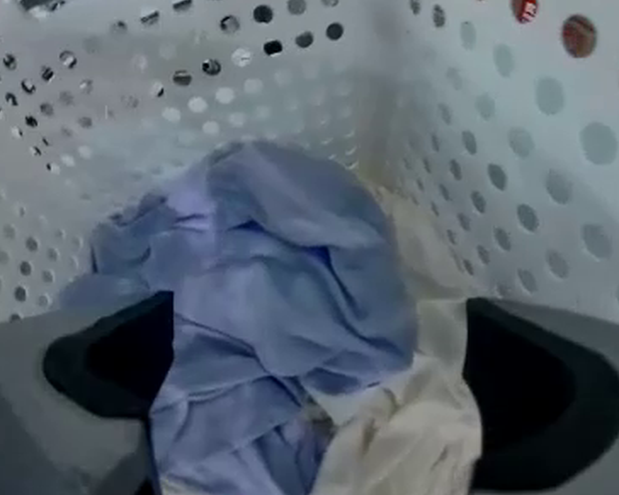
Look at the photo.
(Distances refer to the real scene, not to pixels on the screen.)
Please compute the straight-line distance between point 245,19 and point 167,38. About 1.4 inches
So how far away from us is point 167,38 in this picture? About 3.0 inches
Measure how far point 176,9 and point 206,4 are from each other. About 0.5 inches
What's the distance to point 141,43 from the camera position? About 3.0 inches
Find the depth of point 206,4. About 2.7 inches
